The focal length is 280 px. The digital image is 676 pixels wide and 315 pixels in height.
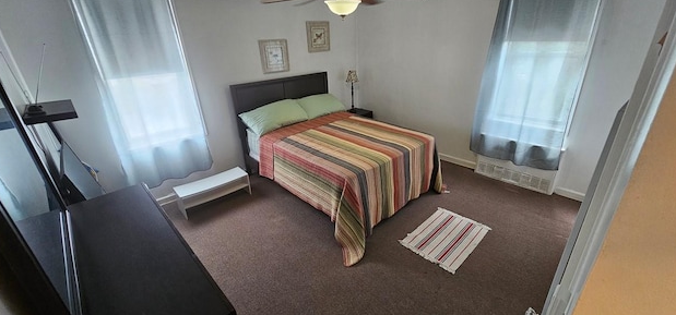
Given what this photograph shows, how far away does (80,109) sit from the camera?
92.8 inches

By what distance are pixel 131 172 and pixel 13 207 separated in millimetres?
2197

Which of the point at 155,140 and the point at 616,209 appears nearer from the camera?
the point at 616,209

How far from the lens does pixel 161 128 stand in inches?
107

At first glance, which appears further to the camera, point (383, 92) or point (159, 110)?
point (383, 92)

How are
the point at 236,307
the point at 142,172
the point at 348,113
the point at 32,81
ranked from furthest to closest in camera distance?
the point at 348,113, the point at 142,172, the point at 32,81, the point at 236,307

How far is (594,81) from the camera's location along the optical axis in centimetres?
236

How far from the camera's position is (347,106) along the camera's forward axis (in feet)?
14.7

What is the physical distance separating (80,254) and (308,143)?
1856mm

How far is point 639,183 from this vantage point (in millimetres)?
407

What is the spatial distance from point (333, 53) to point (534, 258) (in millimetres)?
3299

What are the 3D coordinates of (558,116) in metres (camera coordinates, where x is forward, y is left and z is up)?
(2.57, -2.07, 0.39)

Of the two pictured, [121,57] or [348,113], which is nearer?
[121,57]

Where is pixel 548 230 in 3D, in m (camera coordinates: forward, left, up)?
(2.34, -1.79, -0.62)

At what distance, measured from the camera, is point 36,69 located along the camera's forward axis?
213 centimetres

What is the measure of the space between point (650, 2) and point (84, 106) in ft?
14.7

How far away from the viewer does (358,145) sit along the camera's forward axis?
2591mm

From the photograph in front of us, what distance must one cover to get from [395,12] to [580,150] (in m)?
2.56

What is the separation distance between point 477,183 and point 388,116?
164 cm

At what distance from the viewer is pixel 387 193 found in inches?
94.5

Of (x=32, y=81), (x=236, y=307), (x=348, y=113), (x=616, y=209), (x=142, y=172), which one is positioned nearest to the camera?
(x=616, y=209)

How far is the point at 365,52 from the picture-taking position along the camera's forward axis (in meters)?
4.10

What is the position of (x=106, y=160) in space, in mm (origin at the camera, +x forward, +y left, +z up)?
(2568, 2110, -28)
